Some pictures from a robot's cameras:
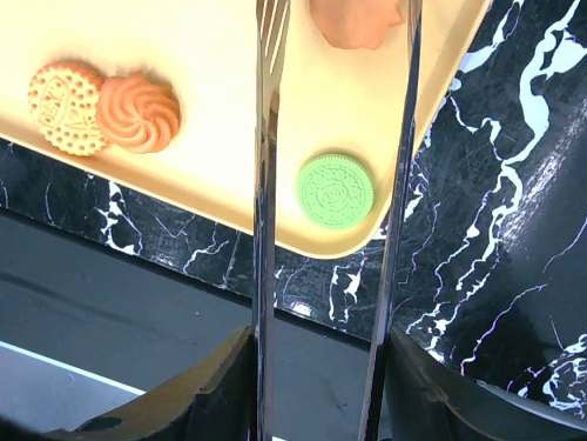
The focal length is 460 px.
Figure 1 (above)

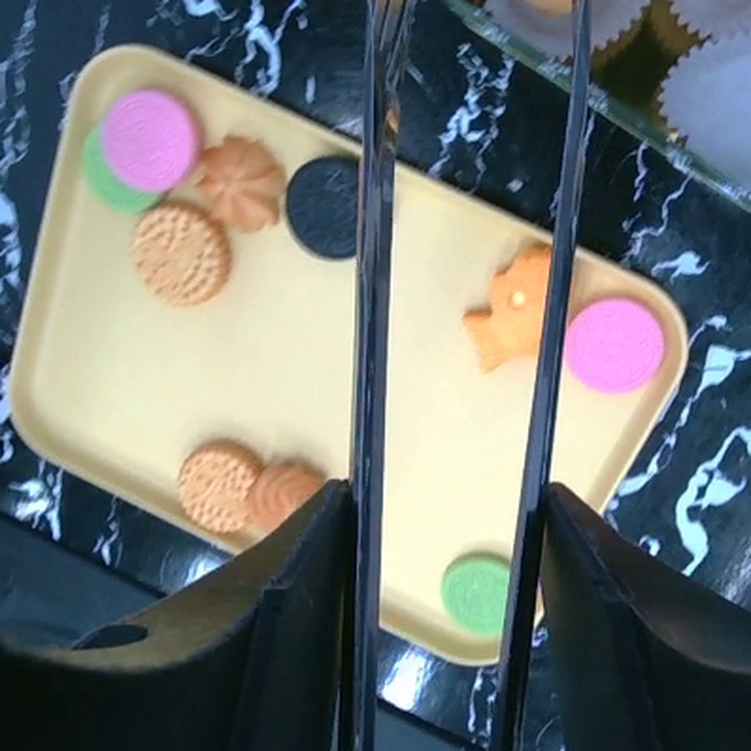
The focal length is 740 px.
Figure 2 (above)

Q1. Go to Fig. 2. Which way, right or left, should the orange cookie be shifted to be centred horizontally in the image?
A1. right

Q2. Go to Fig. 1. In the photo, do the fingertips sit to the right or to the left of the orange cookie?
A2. right

